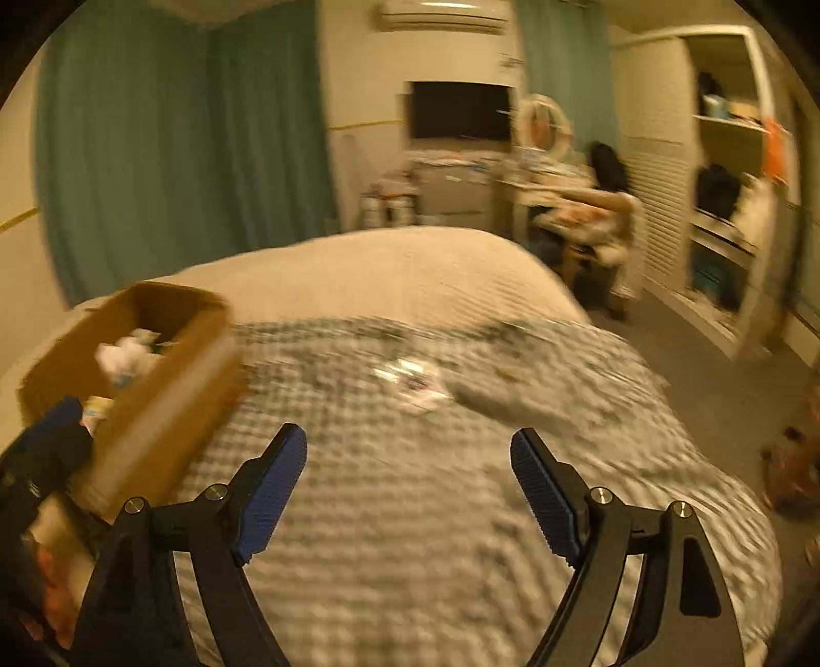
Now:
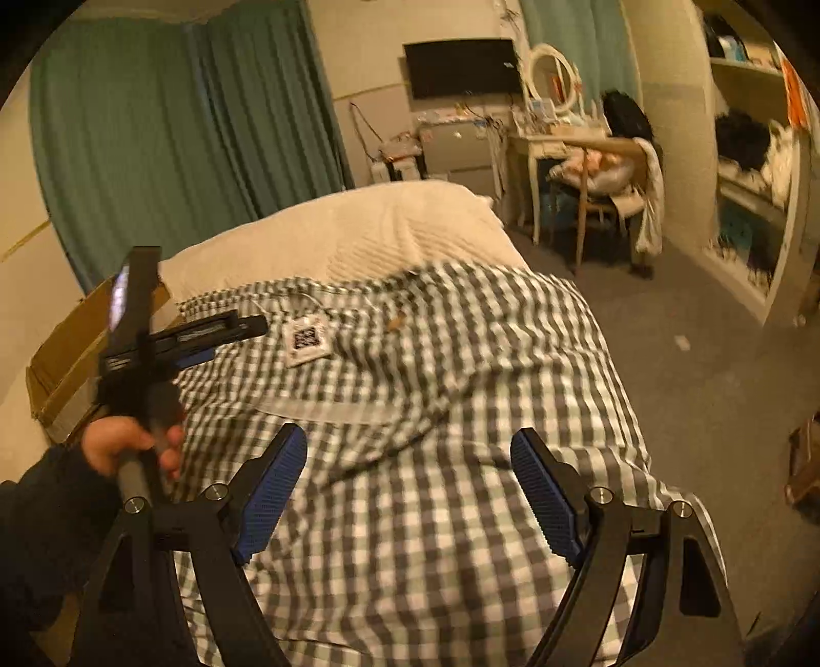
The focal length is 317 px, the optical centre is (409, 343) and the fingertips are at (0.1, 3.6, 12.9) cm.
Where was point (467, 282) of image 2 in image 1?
[563, 338]
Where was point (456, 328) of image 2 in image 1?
[570, 379]
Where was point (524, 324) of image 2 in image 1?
[614, 373]
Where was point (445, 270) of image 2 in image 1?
[538, 323]
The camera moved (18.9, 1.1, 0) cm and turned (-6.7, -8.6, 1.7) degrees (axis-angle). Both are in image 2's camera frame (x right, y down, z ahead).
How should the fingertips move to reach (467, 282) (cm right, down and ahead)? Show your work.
In image 1: (563, 338)
Lens distortion: too large to triangulate
Depth ≈ 33.5 cm
Right of the camera ≈ 6.2 cm
Down from the camera ≈ -6.6 cm
From the fingertips = (right, down, depth) − fingertips = (6.2, -6.6, 33.5) − (0.1, 3.6, 12.9) = (6.1, -10.2, 20.6) cm
Is that point where the fingertips would close? no
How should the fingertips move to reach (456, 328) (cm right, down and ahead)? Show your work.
In image 1: (570, 379)
Lens distortion: too large to triangulate
Depth ≈ 30.9 cm
Right of the camera = (x − centre x) × depth ÷ focal length = (456 − 409) × 30.9 ÷ 317 = 4.6 cm
Down from the camera = (y − centre y) × depth ÷ focal length = (328 − 343) × 30.9 ÷ 317 = -1.5 cm
From the fingertips = (right, down, depth) − fingertips = (4.6, -1.5, 30.9) − (0.1, 3.6, 12.9) = (4.5, -5.1, 18.0) cm
Is that point where the fingertips would close? no
